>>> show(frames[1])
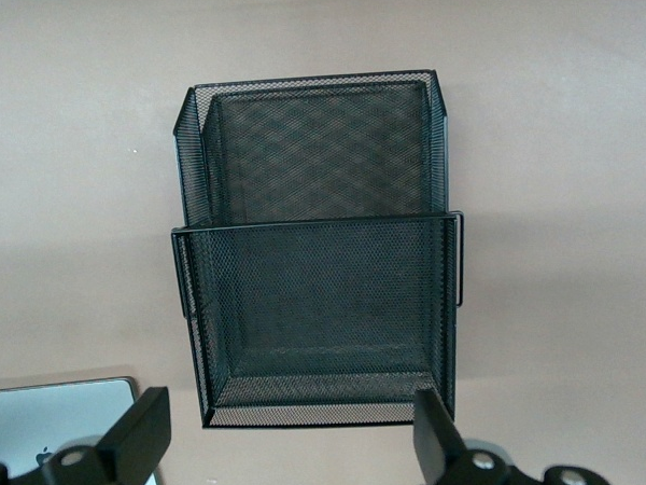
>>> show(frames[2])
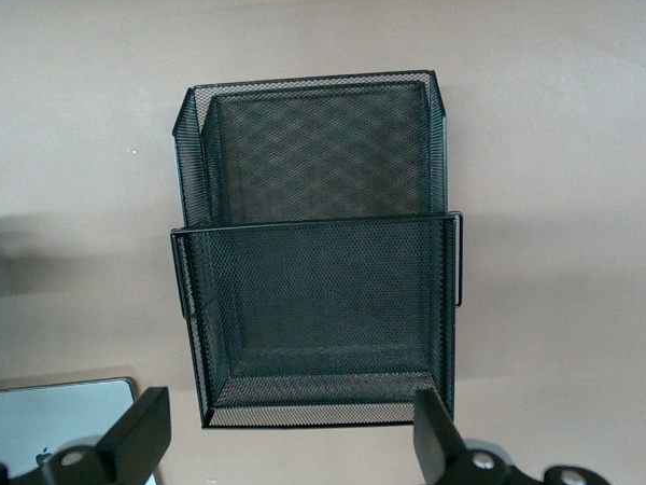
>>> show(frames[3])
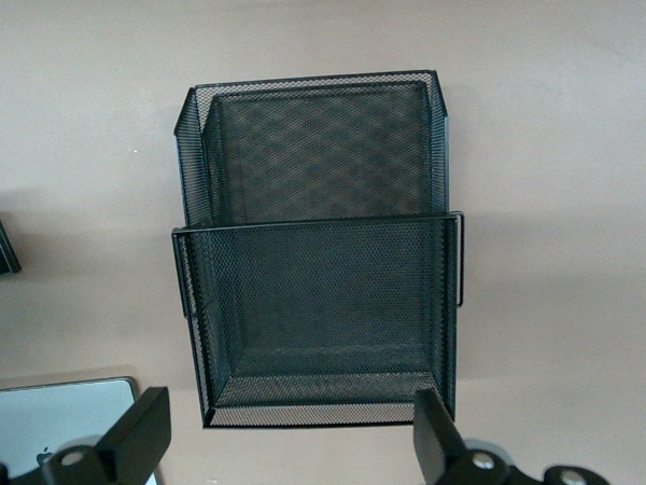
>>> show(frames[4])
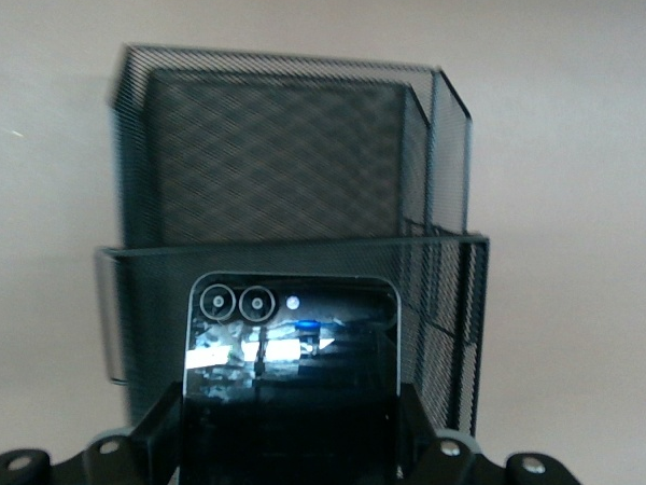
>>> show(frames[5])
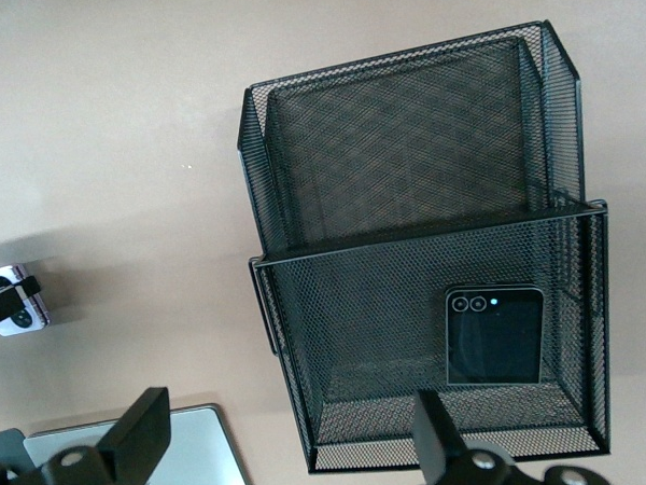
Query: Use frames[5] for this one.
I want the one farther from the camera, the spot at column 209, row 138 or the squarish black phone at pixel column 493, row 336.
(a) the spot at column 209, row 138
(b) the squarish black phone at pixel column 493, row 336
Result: a
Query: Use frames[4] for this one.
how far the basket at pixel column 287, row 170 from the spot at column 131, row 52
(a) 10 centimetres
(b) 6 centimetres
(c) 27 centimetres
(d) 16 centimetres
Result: d
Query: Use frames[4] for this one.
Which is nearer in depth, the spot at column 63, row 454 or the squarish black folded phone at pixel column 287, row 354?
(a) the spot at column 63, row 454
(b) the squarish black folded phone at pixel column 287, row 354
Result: b
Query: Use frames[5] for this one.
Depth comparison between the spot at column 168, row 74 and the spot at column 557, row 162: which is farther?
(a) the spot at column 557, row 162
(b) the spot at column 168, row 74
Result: b
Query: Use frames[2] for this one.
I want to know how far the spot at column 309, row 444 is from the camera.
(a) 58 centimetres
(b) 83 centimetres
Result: a
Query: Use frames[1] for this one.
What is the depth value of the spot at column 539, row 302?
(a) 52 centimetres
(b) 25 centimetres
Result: a
